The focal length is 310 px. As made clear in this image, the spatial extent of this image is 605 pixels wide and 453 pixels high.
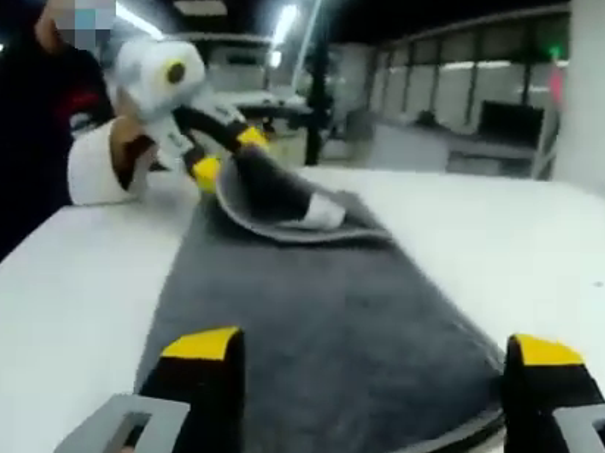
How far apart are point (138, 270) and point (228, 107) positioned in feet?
0.601

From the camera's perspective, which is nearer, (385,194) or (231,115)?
(231,115)

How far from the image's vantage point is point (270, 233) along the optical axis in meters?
0.251

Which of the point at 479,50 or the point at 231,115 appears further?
the point at 479,50

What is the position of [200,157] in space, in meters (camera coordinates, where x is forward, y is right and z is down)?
(0.272, -0.096, -0.060)

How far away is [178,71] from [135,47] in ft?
0.189

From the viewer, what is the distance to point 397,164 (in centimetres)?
236.1

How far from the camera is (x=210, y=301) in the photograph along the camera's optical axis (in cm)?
17.3

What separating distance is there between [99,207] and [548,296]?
49.2cm

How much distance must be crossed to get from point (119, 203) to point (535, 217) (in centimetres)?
62.5

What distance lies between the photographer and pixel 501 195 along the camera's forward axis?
0.531m

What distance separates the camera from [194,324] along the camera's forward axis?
0.154 metres

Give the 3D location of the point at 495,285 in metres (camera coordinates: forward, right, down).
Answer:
(0.232, 0.165, 0.056)

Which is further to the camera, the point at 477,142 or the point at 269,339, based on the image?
the point at 477,142

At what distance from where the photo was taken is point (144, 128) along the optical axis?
0.277 meters

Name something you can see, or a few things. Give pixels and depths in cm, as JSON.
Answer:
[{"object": "dark grey towel", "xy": [331, 343], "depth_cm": 14.6}]

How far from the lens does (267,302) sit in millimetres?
175

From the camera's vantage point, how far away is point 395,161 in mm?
2371
